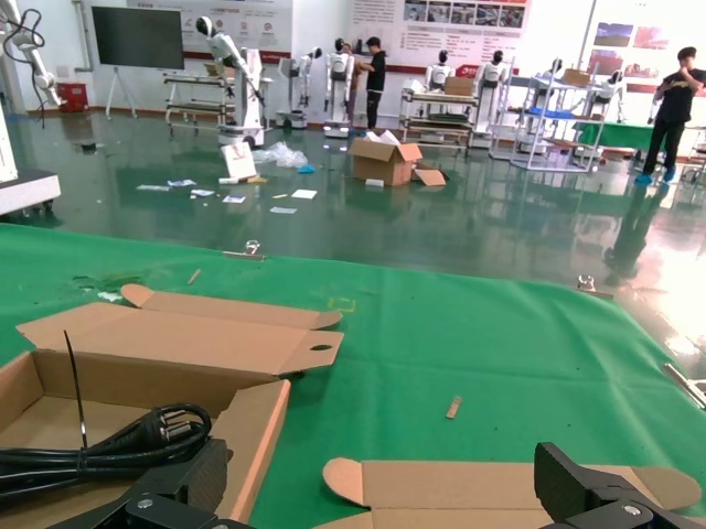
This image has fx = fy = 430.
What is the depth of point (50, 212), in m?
2.899
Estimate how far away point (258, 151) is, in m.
4.689
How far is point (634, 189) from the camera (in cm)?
446.4
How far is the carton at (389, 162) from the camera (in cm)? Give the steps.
True size ≈ 56.8 cm
Endpoints: (353, 159), (411, 165)
Size in the image = sqrt((411 - 353)^2 + (165 - 159)^2) = 58 px
Distance = focal length * true size / size in the image = 430 * 56.8 / 58 = 421.1 cm
